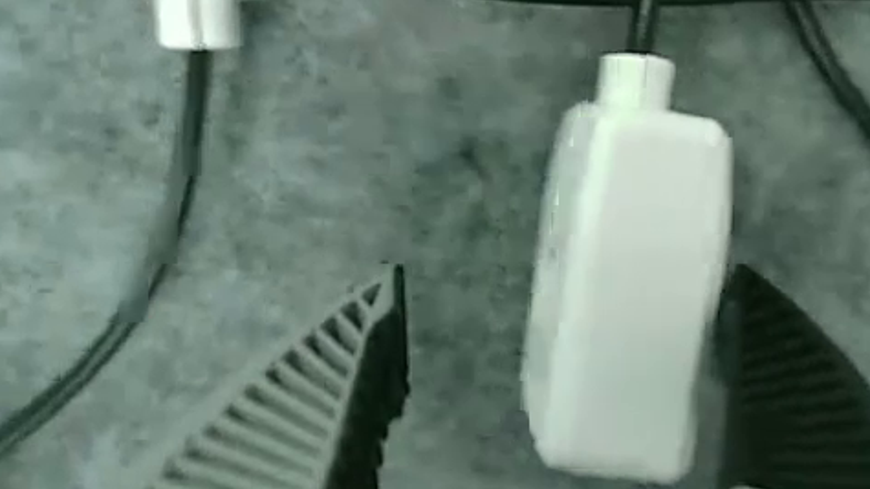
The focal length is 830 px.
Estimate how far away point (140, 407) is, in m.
0.128
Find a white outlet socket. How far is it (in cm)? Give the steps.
Position in the image: (629, 293)
Edge pixels: (603, 477), (657, 58)
Apparent span = √((657 - 603)² + (477 - 58)²) = 422 px
Physical span ≈ 5.8 cm
Distance = focal length × physical span / apparent span = 830 × 5.8 / 422 = 11.4 cm
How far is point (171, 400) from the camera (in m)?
0.129
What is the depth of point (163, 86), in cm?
12.6
